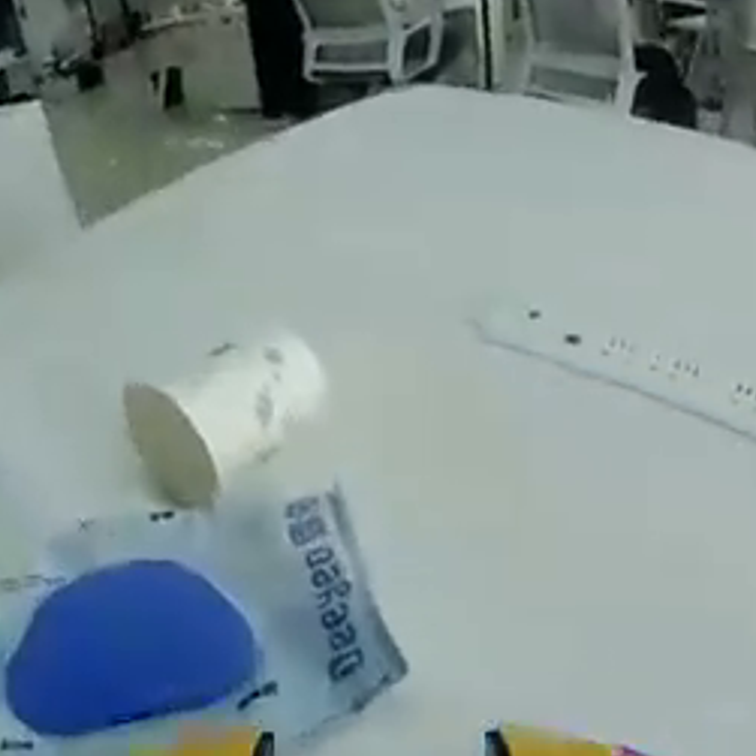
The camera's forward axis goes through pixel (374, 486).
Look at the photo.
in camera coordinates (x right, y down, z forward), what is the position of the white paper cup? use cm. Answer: (-6.7, -1.9, 26.1)
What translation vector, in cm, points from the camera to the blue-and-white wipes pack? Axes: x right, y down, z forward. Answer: (-4.0, 3.6, 25.5)
